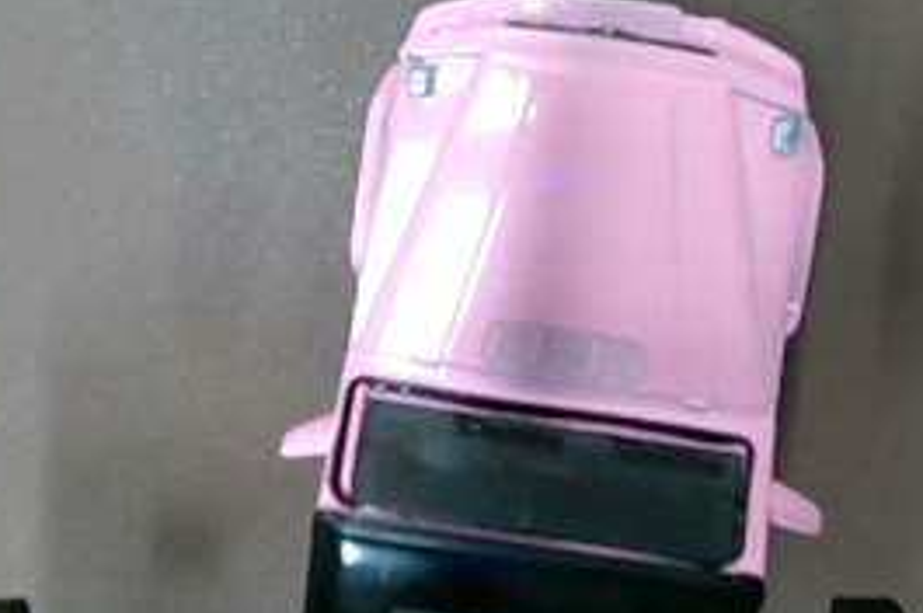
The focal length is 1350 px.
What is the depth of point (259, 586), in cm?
17.8
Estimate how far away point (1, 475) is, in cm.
17.8
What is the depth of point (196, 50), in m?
0.171
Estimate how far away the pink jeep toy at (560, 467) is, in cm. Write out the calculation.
Physical span ≈ 4.5 cm
Edges: (325, 459), (770, 475)
Apparent span = √((770 − 325)² + (475 − 459)²) = 445 px
Distance from the camera = focal length × physical span ÷ apparent span = 1350 × 4.5 ÷ 445 = 13.7 cm
